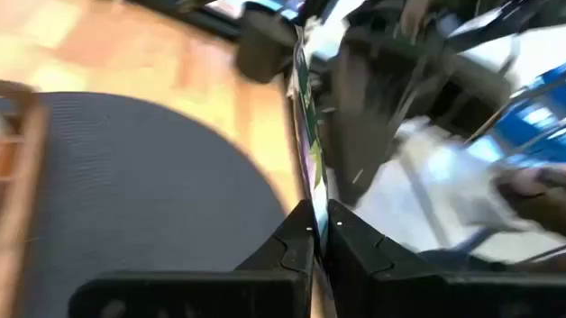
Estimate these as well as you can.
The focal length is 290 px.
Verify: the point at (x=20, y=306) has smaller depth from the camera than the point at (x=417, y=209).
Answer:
Yes
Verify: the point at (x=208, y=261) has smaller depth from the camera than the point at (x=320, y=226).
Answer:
No
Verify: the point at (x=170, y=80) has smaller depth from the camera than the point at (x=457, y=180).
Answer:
Yes
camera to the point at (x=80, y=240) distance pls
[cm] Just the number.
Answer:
24.4
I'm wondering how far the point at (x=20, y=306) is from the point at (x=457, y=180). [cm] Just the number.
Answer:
279.5
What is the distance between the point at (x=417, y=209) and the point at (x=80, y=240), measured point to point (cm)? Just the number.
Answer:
198.9
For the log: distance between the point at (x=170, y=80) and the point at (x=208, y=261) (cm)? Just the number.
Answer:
26.9
